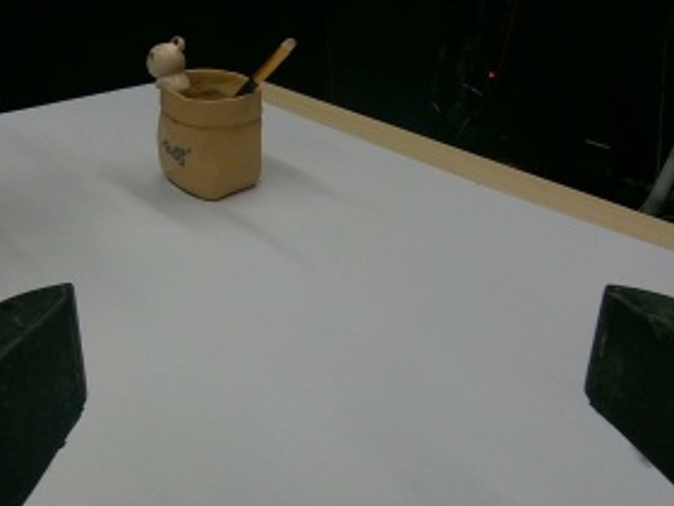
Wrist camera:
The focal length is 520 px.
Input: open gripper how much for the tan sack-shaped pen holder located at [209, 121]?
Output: roughly 7.5 cm
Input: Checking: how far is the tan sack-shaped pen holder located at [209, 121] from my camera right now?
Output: roughly 35.5 cm
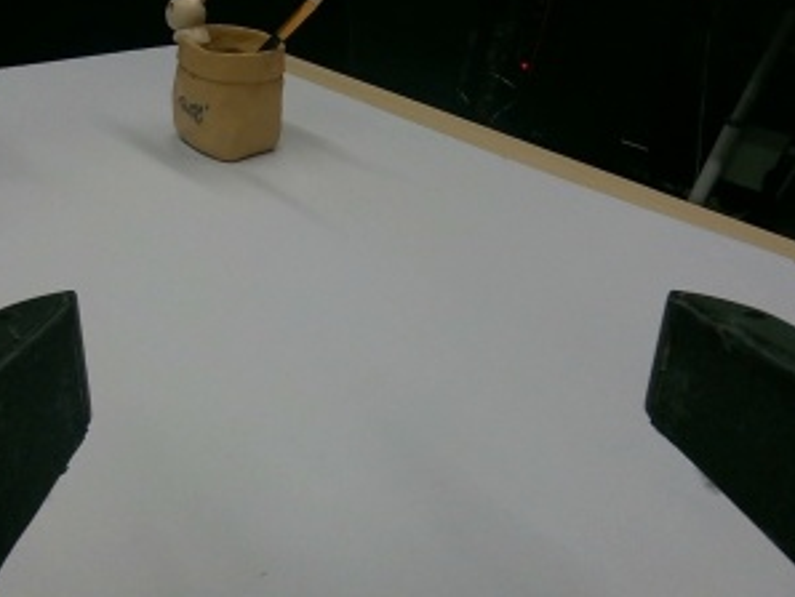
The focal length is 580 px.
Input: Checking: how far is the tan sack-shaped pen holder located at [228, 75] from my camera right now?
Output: roughly 37.9 cm
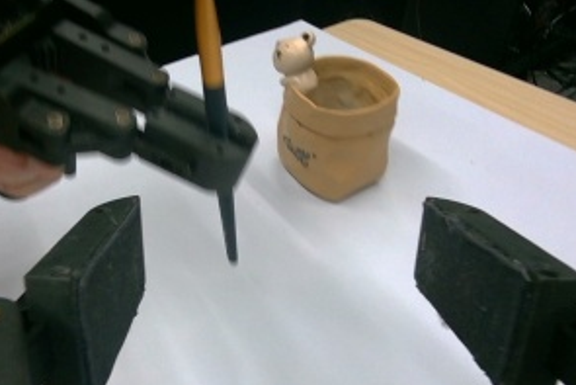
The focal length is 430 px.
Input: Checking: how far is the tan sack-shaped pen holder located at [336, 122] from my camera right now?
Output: roughly 25.7 cm
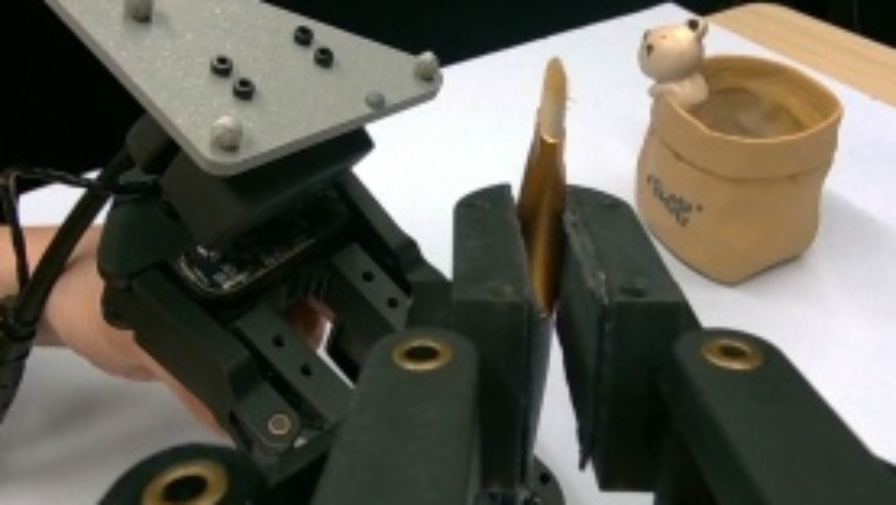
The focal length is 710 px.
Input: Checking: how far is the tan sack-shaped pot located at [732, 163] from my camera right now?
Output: roughly 27.4 cm
